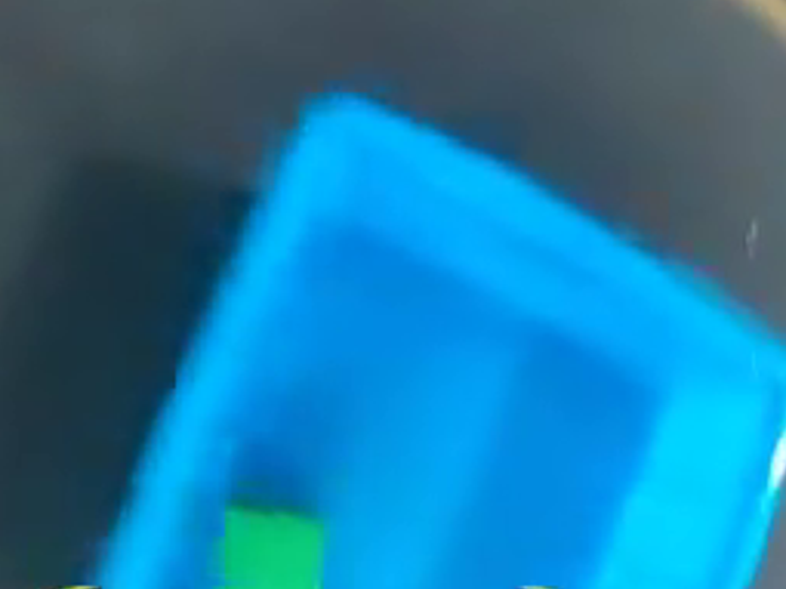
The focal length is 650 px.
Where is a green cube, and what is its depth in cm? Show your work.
Pixel: (272, 550)
Endpoints: (221, 557), (322, 569)
Apparent span = √((322 - 221)² + (569 - 557)²) = 102 px
True span ≈ 3.0 cm
Distance from the camera = focal length × true span / apparent span = 650 × 3.0 / 102 = 19.1 cm
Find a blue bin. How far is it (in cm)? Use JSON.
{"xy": [439, 365], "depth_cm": 22.1}
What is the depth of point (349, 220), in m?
0.215
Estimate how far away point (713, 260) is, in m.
0.237
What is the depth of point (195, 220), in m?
0.218
